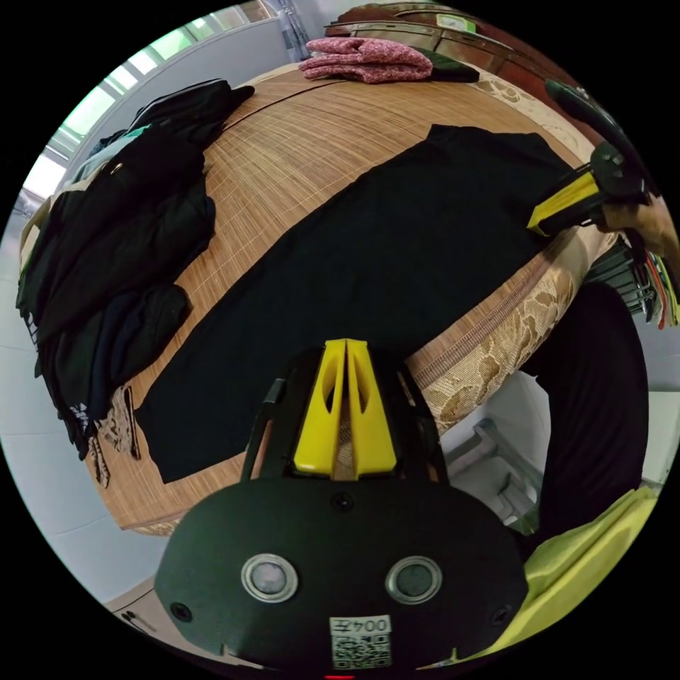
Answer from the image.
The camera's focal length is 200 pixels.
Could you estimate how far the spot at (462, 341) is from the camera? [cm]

18 cm or so.

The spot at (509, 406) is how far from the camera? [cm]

It's roughly 68 cm from the lens.

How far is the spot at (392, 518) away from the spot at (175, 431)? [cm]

Just about 32 cm.

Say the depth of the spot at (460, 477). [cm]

It's roughly 53 cm from the lens.

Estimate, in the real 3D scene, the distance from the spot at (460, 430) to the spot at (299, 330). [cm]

Estimated: 83 cm.

